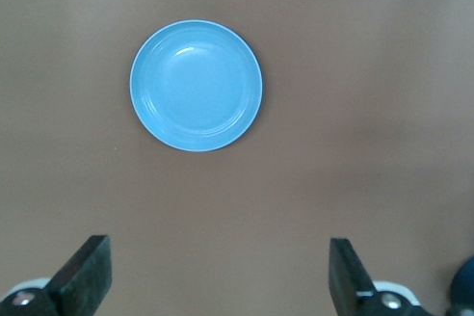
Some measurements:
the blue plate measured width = 0.199 metres
